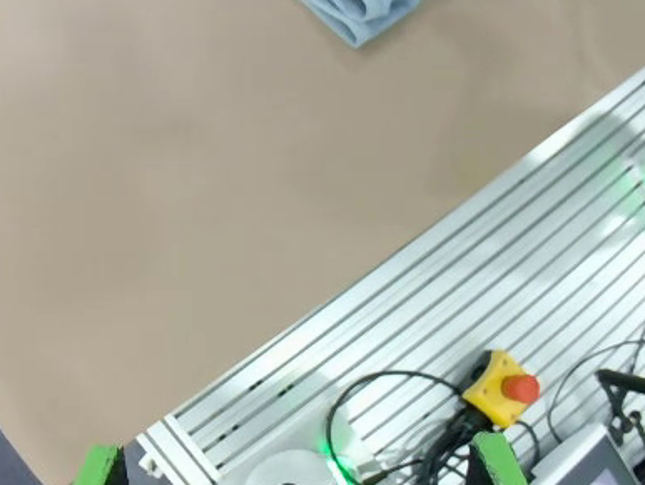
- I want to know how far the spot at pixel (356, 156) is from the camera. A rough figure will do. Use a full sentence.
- The z-distance from the camera to the spot at pixel (356, 156) is 66 cm.
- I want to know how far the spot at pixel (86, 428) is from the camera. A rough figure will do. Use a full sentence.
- The z-distance from the camera to the spot at pixel (86, 428) is 61 cm.
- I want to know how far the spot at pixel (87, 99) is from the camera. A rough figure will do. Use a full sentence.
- The z-distance from the camera to the spot at pixel (87, 99) is 62 cm.
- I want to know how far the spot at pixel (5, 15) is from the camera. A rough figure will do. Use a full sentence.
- The z-distance from the camera to the spot at pixel (5, 15) is 61 cm.
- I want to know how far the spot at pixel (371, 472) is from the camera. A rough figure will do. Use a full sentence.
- The z-distance from the camera to the spot at pixel (371, 472) is 79 cm.
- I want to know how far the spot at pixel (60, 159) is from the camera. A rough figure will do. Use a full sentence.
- The z-distance from the camera to the spot at pixel (60, 159) is 62 cm.
